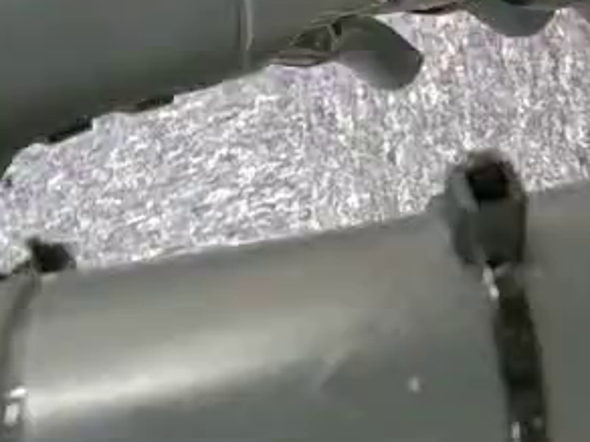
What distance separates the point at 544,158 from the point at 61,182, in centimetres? 55.3 cm
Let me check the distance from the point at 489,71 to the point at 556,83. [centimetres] 6.1 cm
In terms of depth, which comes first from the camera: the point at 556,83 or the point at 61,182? the point at 556,83
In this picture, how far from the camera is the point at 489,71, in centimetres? 70.2 cm
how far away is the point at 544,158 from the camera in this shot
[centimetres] 66.7 cm
